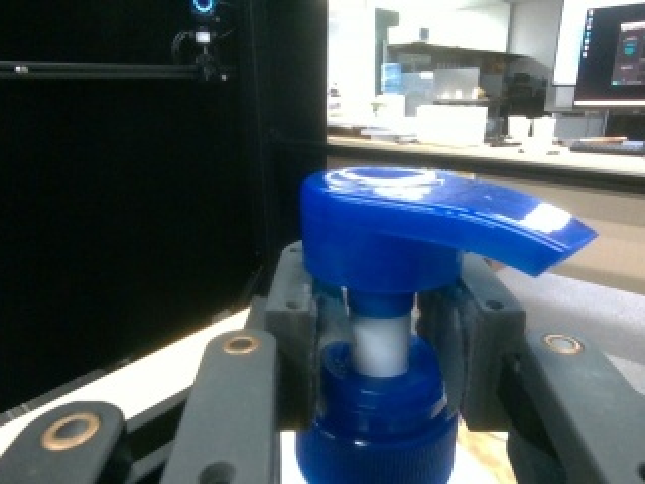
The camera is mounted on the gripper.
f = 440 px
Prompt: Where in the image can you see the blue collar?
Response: (381, 404)

